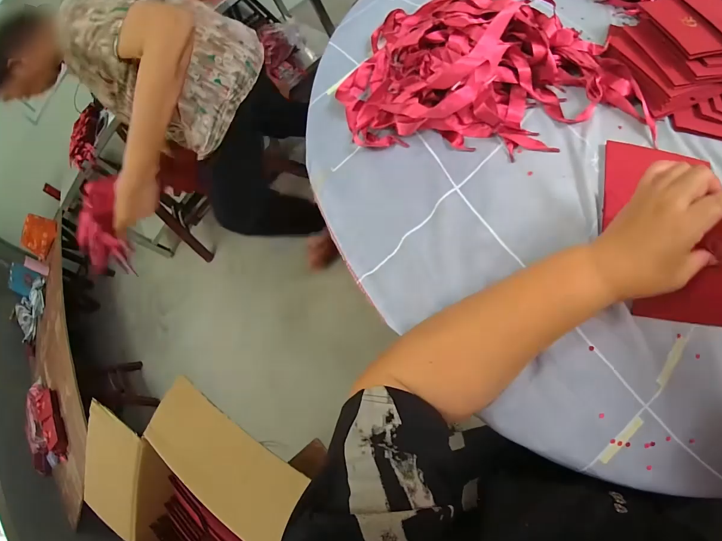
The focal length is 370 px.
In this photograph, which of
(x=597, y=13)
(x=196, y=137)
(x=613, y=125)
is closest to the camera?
(x=613, y=125)

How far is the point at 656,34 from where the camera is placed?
30.0cm

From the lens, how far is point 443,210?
0.397 metres

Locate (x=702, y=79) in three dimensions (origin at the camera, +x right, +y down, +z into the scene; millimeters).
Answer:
(382, -242, 248)

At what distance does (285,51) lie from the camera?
6.001 feet

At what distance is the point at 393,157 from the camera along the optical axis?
44.9 centimetres

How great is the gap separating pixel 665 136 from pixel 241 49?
0.857m

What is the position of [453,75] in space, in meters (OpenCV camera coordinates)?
(0.095, -0.231, 0.381)

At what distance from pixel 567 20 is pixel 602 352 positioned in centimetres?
52.3

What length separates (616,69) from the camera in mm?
337

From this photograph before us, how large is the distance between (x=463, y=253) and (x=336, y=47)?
1.571ft

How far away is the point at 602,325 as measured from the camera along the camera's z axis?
0.960ft

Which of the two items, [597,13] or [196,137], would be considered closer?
[597,13]

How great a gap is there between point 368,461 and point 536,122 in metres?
0.411

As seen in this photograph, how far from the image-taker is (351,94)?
48.8 cm

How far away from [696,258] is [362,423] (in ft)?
0.956

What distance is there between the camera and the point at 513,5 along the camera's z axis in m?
0.352

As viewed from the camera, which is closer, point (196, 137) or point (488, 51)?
point (488, 51)

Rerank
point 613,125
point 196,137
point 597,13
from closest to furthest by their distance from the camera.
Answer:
1. point 613,125
2. point 597,13
3. point 196,137

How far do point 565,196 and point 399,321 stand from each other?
0.223 meters

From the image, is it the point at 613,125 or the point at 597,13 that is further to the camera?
the point at 597,13

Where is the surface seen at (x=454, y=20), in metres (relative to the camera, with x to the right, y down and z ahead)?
(0.097, -0.329, 0.391)

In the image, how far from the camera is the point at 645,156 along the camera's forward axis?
1.019ft
